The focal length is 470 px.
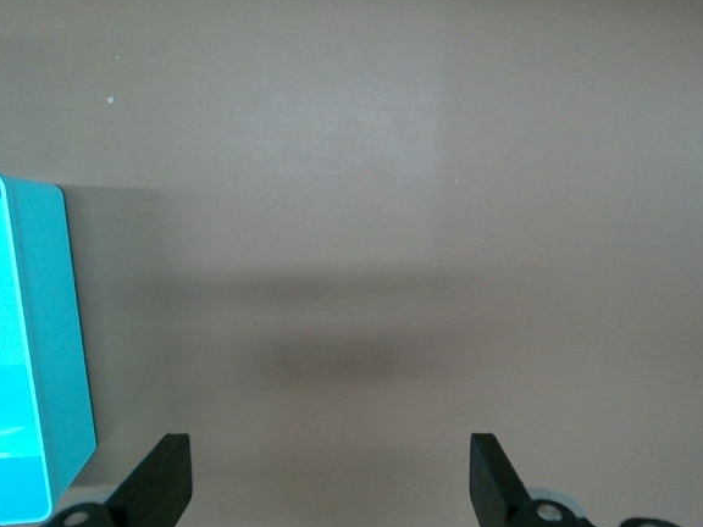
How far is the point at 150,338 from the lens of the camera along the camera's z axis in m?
0.52

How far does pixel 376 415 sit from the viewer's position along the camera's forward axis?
21.42 inches

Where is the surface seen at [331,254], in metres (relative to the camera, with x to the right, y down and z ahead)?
(-0.021, -0.010, 0.507)

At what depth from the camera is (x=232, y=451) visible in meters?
0.55

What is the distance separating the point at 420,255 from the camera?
51.0 centimetres

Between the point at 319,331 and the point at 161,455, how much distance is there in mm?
391

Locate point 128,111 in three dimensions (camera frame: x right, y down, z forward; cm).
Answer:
(-22.2, -15.2, 47.4)

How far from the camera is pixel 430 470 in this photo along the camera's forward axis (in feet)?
1.84

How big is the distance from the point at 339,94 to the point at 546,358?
0.37 metres

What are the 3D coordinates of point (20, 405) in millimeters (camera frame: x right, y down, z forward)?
(-363, 156, 521)

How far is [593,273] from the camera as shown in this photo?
51.8 cm

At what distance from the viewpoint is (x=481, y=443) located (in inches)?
5.44

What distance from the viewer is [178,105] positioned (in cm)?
47.4

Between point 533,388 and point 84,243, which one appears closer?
point 84,243

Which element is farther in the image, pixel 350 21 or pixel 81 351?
pixel 81 351

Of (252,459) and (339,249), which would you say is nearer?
(339,249)

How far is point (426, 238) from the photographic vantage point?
50.6cm

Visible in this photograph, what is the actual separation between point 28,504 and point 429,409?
413 mm

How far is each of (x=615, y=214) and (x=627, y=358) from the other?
0.17m

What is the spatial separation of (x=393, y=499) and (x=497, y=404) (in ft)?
0.56

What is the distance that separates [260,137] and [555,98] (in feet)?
1.00
